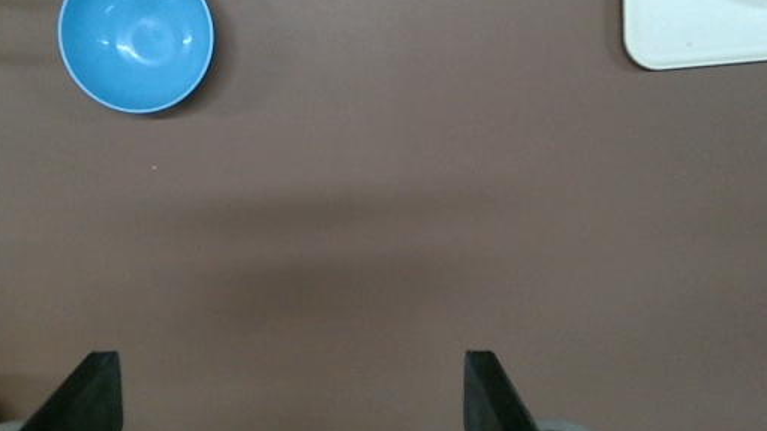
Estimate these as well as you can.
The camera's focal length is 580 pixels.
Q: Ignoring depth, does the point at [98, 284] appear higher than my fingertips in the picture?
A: Yes
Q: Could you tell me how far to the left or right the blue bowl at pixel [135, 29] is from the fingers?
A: Left: 173 mm
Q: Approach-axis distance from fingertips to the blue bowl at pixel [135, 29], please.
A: Around 388 mm
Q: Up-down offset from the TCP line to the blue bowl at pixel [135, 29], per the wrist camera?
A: Up: 136 mm
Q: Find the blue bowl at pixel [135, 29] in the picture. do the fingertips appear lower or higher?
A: Lower
